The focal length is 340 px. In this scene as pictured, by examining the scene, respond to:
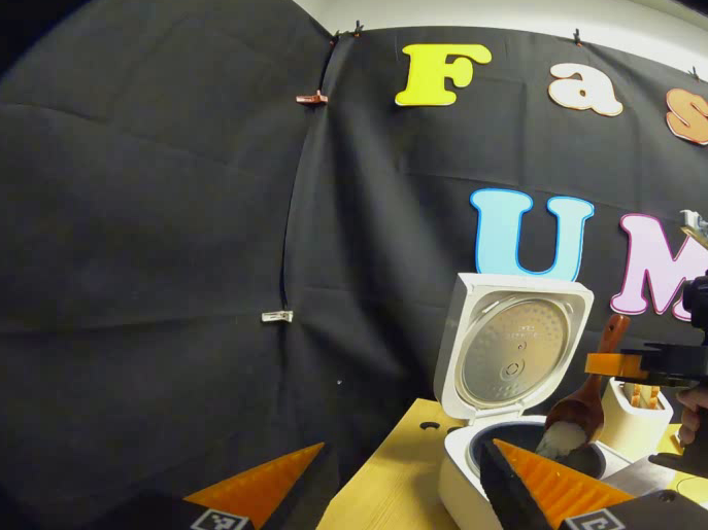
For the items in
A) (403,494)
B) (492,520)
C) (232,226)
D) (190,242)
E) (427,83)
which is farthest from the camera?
(427,83)

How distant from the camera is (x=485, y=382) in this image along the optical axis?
42.5cm

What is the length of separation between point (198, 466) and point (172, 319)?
0.432 meters

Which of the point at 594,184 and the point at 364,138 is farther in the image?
the point at 364,138

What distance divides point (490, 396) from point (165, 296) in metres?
0.649

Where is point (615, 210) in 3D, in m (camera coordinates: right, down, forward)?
(0.686, -0.191, 0.670)

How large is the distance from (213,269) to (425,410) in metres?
0.667

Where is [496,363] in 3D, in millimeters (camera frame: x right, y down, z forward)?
(201, 159, 420)

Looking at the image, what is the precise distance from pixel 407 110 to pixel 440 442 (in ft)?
3.306

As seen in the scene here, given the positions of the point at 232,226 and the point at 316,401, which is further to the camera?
the point at 316,401

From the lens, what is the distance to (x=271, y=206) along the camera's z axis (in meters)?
0.877

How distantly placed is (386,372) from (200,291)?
0.575 metres

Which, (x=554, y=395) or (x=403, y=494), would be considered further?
(x=554, y=395)

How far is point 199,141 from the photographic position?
63.9cm

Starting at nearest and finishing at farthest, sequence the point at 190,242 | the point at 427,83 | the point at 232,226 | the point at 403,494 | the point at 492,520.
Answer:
the point at 492,520, the point at 403,494, the point at 190,242, the point at 232,226, the point at 427,83

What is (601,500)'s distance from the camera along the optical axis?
54 millimetres

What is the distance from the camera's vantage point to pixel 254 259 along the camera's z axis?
837mm

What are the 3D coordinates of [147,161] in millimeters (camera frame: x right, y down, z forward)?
(-416, -242, 535)

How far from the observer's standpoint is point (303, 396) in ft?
3.117

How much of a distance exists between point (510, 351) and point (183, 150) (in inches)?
29.72

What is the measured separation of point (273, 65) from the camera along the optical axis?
2.541 ft

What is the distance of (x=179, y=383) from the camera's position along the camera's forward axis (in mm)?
625

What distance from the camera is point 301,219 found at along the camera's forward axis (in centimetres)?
95.5
